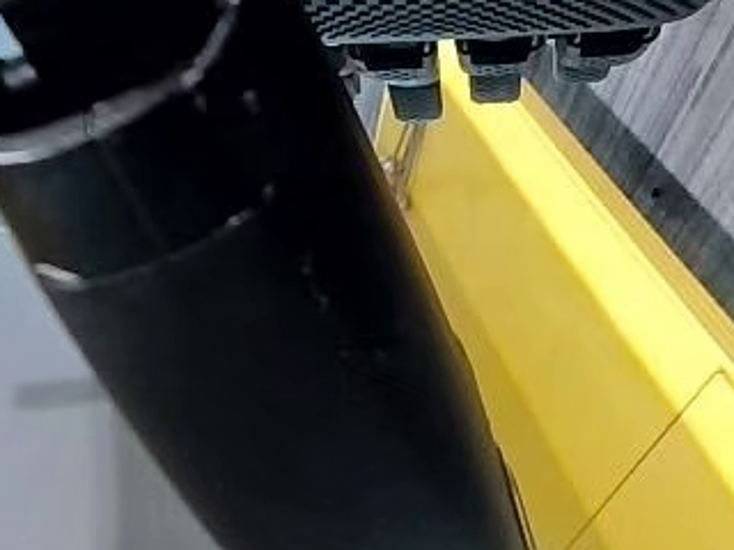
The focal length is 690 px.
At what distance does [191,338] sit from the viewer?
0.060 meters

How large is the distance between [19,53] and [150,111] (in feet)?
0.054

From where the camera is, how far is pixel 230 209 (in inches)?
2.14

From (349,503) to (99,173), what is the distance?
40 mm

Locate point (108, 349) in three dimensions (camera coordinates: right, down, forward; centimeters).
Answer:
(-2.3, 0.7, 6.6)

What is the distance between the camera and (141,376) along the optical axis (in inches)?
2.60

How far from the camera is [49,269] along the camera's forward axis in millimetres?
63

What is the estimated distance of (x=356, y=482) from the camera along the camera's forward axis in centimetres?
7.0

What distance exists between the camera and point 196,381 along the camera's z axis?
0.063 metres

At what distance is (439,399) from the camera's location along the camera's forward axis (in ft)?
0.234

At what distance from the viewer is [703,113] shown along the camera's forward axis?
91.6cm

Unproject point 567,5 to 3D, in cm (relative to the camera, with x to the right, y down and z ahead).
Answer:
(2.2, -3.0, 7.5)

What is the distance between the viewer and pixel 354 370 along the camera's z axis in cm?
6.4

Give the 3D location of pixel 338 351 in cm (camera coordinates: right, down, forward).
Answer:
(-0.2, 0.7, 6.2)

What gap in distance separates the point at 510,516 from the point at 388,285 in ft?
0.129

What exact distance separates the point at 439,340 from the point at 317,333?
0.055 ft
